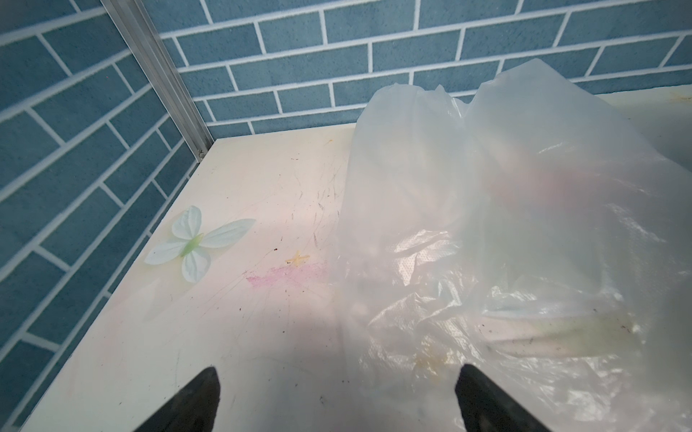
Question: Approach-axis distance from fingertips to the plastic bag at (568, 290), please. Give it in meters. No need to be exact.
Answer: 0.07

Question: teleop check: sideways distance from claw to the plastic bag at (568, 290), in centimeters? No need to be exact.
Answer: right 16

